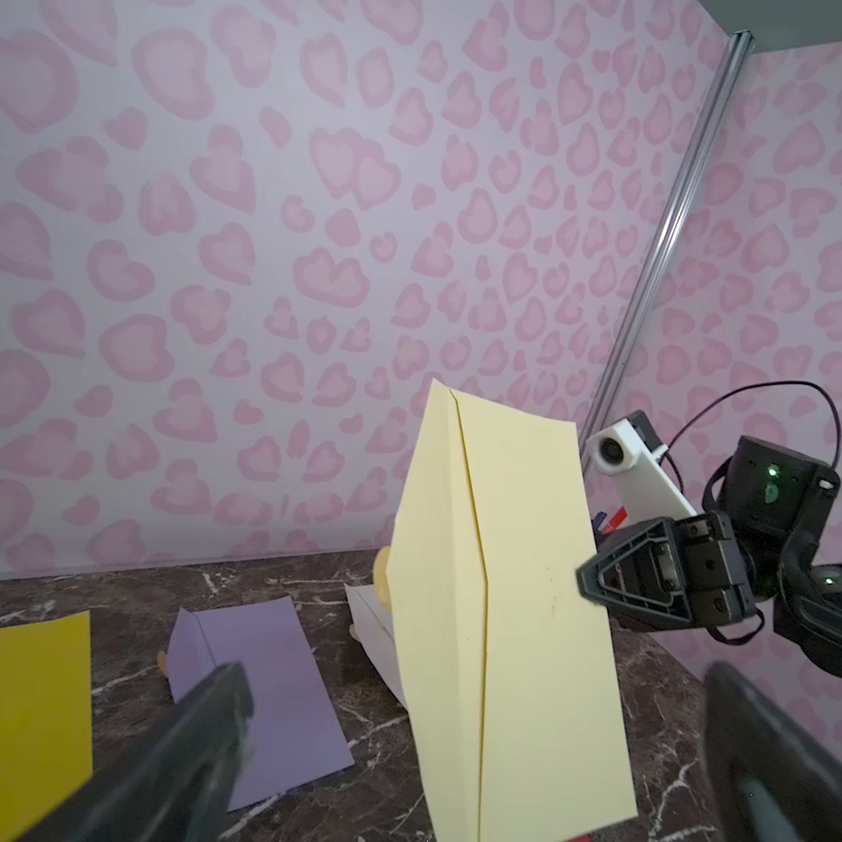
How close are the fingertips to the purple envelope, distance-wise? 16.9 inches
